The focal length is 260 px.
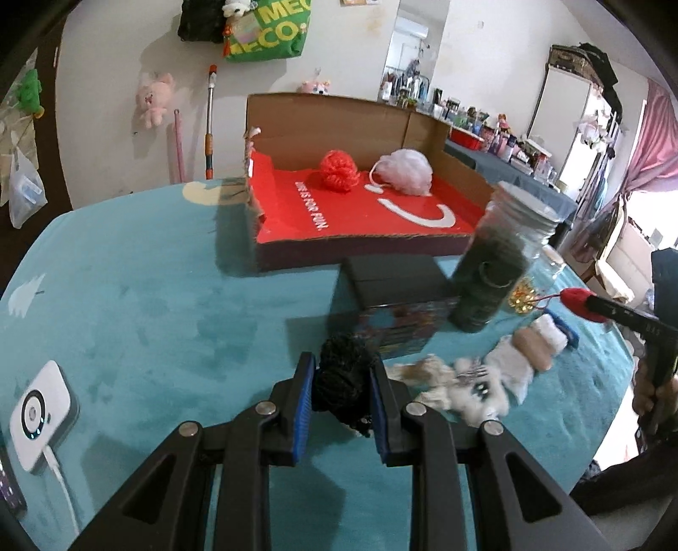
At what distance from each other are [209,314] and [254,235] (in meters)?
0.070

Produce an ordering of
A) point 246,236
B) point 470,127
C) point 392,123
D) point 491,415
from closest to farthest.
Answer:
point 491,415, point 246,236, point 392,123, point 470,127

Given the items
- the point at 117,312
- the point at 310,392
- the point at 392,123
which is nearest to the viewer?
the point at 310,392

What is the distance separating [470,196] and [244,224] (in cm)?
35.6

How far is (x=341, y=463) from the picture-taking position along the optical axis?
0.127 m

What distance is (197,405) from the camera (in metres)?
0.133

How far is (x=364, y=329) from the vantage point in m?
0.142

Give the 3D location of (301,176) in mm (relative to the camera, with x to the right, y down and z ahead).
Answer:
(-61, -191, 387)

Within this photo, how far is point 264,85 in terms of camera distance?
85.5cm

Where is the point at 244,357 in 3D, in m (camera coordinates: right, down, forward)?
(-0.064, 0.043, 0.165)

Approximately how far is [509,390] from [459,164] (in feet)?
1.246

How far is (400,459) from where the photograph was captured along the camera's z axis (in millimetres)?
65

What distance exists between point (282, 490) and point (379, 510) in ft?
0.183

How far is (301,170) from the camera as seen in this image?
0.406 metres

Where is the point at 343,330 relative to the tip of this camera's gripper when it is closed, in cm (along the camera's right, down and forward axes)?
(0.3, -1.3, 2.4)

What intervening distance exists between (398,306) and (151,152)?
4.517ft

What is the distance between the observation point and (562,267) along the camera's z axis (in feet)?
0.647

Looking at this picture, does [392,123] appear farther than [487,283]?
Yes

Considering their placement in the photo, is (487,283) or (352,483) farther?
(487,283)

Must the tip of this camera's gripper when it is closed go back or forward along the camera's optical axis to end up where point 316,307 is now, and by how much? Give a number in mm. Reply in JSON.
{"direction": "forward", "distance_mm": 76}

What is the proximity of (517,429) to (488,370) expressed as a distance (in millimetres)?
58

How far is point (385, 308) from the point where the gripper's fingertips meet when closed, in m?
0.036

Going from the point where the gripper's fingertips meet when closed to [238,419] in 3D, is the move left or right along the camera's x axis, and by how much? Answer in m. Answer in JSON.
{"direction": "left", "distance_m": 0.032}

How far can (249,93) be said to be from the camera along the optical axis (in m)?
0.862

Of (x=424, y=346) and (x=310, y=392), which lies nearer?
(x=310, y=392)

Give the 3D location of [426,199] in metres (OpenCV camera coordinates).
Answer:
(0.147, -0.161, 0.406)

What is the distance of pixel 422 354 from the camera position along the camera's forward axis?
0.624 ft
